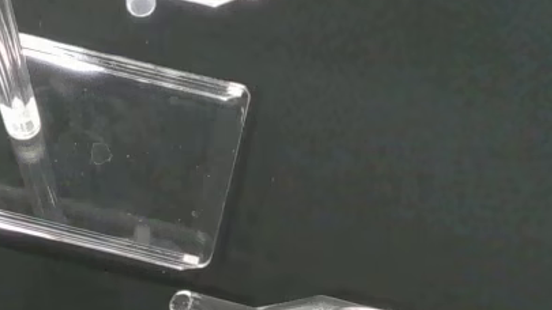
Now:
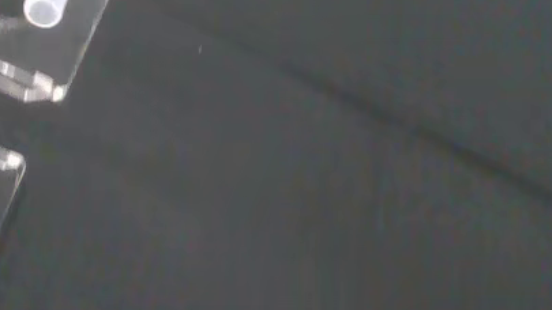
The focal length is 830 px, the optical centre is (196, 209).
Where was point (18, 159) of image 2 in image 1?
[240, 90]
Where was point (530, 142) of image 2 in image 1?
out of view
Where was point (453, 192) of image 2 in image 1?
out of view
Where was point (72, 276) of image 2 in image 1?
[329, 229]
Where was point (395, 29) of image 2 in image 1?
out of view
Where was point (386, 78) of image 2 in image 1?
out of view
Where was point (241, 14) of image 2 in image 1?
out of view
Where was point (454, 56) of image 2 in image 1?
out of view
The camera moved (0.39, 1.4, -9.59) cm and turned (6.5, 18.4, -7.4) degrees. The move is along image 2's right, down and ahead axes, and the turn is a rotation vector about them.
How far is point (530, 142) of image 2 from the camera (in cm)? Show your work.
Match in image 1: out of view, so can't triangulate
Depth by eye ≈ 68.9 cm
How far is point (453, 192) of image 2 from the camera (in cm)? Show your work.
Match in image 1: out of view, so can't triangulate
Depth by eye ≈ 62.5 cm
